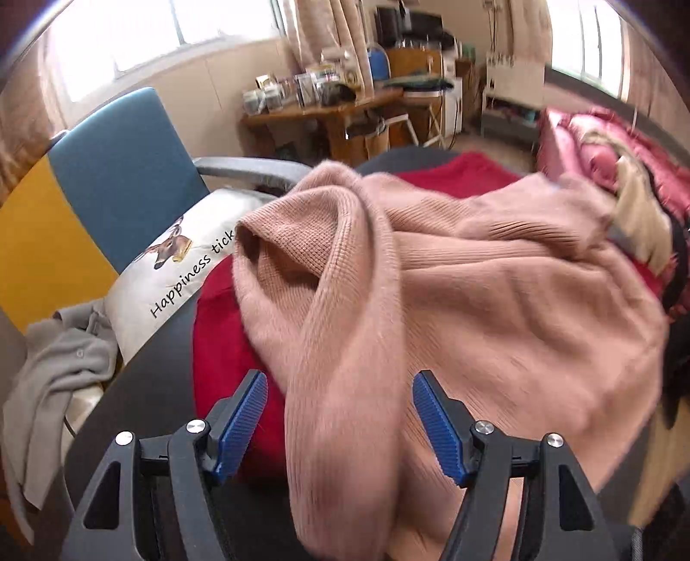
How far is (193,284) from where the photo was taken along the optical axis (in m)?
0.467

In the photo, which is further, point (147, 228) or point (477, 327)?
point (147, 228)

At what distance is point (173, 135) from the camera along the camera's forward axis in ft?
1.856

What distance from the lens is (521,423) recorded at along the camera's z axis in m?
0.124

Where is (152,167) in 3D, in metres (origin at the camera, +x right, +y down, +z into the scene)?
(-0.531, -0.382, 0.556)

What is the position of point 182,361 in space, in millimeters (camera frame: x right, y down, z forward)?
(-153, 60, 228)

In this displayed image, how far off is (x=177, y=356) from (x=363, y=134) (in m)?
0.983

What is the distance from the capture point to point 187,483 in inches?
1.81

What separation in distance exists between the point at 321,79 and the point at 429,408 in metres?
1.097

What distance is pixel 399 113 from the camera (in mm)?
944

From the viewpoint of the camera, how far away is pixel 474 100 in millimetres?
1485

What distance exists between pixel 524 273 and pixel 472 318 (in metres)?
0.051

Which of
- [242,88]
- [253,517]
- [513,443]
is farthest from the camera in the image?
[242,88]

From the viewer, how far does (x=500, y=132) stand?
1.541 m

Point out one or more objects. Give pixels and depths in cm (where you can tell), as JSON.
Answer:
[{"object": "grey garment", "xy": [56, 375]}, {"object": "printed white cushion", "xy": [181, 258], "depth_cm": 48.0}, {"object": "cluttered wooden desk", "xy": [327, 112], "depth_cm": 72.0}, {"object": "pink knitted sweater", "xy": [453, 276], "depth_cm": 16.4}, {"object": "red garment", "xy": [224, 345]}, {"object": "black leather table", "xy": [142, 388], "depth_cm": 21.6}]

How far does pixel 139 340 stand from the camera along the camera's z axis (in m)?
0.418

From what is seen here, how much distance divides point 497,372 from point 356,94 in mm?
998

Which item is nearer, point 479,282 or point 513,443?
point 513,443
